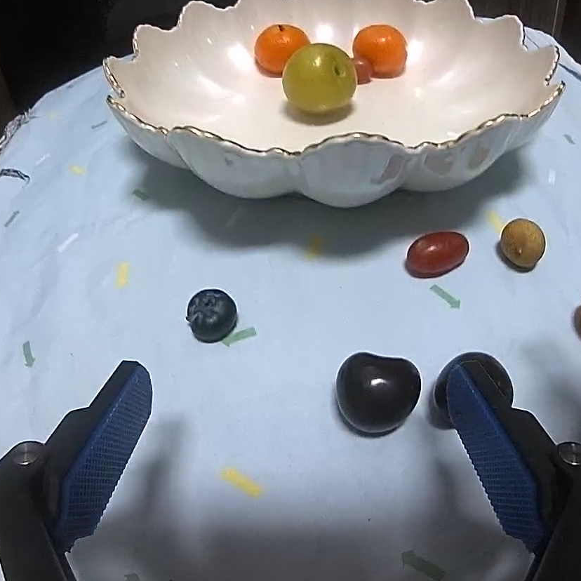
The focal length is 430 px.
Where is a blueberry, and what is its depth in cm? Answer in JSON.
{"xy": [212, 312], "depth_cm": 17.0}
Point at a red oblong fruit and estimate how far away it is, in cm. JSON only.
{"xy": [438, 252], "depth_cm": 18.3}
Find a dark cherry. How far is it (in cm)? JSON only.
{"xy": [375, 388], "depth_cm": 13.1}
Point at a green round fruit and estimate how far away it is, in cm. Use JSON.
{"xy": [317, 81], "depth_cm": 25.0}
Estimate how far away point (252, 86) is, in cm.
31.7
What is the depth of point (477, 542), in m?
0.107
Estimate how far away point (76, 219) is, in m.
0.231
